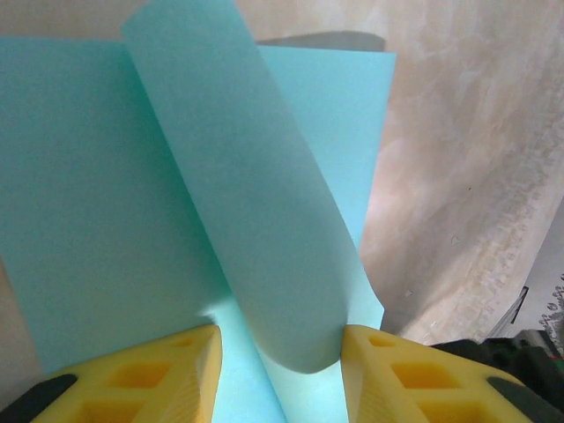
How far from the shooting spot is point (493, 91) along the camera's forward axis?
170 millimetres

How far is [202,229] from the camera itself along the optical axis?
78mm

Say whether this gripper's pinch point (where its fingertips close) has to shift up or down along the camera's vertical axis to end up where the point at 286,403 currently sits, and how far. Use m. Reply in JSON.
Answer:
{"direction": "down", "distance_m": 0.023}

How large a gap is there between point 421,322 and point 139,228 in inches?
8.30

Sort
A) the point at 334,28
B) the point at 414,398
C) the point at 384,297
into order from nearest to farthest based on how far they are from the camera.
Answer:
the point at 414,398, the point at 334,28, the point at 384,297

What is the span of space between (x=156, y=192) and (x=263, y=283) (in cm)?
3.0

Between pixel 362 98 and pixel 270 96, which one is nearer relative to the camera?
pixel 270 96

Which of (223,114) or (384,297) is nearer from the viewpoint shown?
(223,114)

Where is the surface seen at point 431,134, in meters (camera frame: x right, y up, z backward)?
(0.063, 0.032, -0.140)

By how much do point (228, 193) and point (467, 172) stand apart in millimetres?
163

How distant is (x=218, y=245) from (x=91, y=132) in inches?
1.24

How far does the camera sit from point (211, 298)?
88 millimetres

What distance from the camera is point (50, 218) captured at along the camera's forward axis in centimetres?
5.6

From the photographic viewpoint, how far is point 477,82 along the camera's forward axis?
152 millimetres

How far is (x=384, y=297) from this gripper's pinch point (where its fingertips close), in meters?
0.090

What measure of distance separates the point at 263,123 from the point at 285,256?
0.029 meters

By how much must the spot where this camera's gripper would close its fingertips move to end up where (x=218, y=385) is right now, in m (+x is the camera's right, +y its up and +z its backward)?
(-0.018, -0.016, -0.007)

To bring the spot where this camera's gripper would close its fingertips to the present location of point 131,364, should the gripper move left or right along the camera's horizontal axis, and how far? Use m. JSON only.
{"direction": "left", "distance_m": 0.030}

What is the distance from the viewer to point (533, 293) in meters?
0.615

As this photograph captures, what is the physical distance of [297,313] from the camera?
8.2 centimetres

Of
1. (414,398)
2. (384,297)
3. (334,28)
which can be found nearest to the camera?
(414,398)

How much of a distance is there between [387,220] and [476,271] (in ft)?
0.635

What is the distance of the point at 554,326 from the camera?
0.602m

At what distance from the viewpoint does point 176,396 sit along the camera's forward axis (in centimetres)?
6.0

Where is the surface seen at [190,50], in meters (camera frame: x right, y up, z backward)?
(-0.014, 0.028, -0.058)

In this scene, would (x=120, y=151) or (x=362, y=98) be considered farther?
(x=362, y=98)

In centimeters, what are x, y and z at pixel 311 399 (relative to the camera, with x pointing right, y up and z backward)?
(1.0, -5.5, -10.2)
